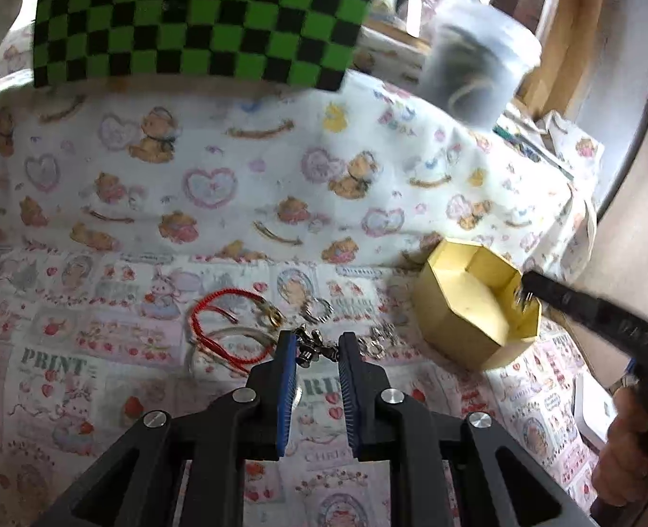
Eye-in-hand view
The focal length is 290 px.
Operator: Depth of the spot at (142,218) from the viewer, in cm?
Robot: 17.8 centimeters
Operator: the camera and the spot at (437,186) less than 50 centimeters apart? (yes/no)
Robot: yes
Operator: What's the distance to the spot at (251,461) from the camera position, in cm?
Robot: 12.4 centimeters
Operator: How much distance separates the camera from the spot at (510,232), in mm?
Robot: 271 millimeters
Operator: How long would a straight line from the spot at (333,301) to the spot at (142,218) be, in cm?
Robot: 15.6 centimeters
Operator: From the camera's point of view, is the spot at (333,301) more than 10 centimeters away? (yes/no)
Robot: yes
